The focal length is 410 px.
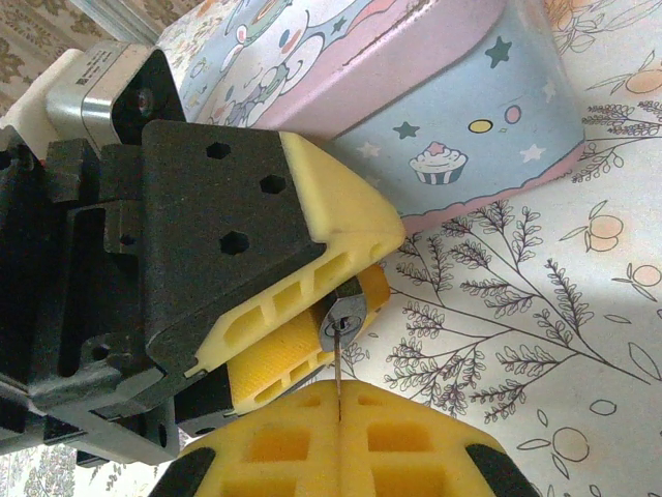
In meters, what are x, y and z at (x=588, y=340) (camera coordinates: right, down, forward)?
(0.078, 0.028, 0.123)

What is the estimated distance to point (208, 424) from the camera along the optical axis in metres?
0.112

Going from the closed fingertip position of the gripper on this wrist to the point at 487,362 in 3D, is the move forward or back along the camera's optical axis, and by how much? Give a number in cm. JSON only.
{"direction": "forward", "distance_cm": 4.4}

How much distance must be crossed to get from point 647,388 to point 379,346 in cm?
8.8

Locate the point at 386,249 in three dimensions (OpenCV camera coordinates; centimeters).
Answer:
(1.3, 0.0, 10.4)

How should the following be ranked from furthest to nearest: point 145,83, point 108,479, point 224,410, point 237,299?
point 108,479 > point 145,83 > point 224,410 > point 237,299

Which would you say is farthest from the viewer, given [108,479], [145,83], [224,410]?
[108,479]

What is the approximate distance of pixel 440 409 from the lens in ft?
0.460

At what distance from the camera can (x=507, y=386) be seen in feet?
0.428

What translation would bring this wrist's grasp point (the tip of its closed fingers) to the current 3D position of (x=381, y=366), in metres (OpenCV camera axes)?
(0.018, 0.011, 0.068)

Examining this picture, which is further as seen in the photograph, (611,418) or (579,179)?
(579,179)

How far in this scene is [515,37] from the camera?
0.292ft

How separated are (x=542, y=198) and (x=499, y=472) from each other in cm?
12.1

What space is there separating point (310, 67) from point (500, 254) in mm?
97

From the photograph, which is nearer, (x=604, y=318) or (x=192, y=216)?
(x=192, y=216)

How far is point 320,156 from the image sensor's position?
99 millimetres

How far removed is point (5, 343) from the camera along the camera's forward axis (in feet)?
0.215

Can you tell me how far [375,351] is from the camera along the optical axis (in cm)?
16.6

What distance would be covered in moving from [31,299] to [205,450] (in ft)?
0.140

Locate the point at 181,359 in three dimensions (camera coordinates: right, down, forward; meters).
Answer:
(-0.029, 0.021, 0.075)

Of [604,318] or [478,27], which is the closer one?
[478,27]

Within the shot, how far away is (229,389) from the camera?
11.2 cm

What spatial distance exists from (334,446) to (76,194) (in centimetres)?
7.5

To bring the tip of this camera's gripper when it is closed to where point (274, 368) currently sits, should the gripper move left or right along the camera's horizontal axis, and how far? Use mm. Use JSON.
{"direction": "left", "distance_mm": 18}

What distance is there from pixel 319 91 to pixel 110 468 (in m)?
0.257

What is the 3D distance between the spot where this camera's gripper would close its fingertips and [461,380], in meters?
0.065

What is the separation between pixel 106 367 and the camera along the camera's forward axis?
0.222ft
